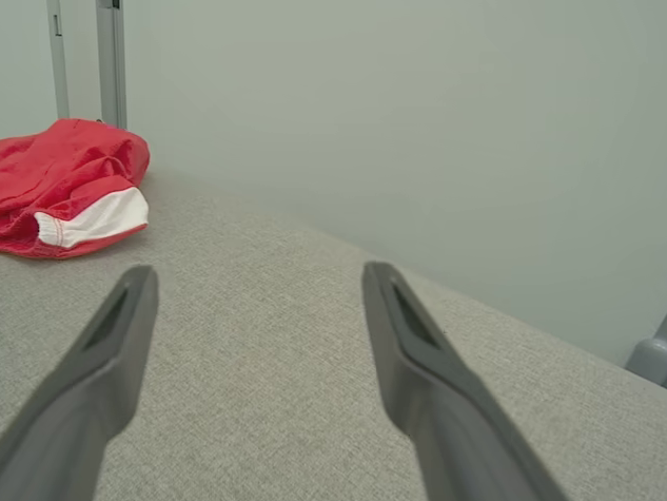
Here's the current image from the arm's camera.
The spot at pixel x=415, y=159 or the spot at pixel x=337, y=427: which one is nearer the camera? the spot at pixel x=337, y=427
